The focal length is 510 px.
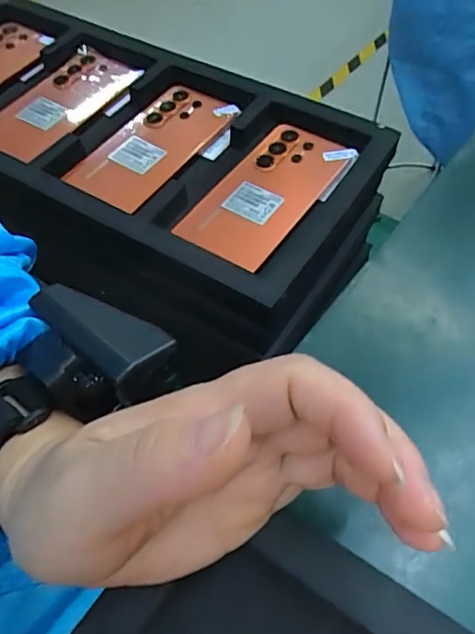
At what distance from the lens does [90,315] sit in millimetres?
216

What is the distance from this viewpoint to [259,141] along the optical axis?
0.469 m

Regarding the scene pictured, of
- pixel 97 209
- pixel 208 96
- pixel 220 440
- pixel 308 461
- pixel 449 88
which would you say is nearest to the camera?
pixel 220 440

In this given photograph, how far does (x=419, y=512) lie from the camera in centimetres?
13.9

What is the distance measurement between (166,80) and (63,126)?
11.0cm

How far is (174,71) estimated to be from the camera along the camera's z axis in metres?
0.520

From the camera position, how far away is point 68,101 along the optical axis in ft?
1.685

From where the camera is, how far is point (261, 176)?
1.453ft

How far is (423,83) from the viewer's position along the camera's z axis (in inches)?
35.32

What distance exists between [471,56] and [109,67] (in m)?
0.595

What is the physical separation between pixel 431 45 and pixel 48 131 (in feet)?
2.133

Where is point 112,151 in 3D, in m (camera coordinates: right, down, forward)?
(-0.110, -0.145, 0.462)

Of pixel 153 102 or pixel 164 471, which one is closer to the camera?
pixel 164 471

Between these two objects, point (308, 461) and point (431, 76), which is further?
point (431, 76)

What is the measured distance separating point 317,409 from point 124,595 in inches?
4.48

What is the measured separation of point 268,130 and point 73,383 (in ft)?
1.157

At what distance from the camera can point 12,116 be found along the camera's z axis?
50.6 cm

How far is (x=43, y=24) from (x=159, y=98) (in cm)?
20.3

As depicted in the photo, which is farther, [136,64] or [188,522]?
[136,64]

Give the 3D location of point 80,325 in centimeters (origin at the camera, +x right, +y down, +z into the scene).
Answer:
(-6.5, 0.4, 21.2)

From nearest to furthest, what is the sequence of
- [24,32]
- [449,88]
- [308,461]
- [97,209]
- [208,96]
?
[308,461]
[97,209]
[208,96]
[24,32]
[449,88]

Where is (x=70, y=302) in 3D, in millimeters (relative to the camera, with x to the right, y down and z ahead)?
(-72, -6, 223)

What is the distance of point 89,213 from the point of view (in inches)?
16.08
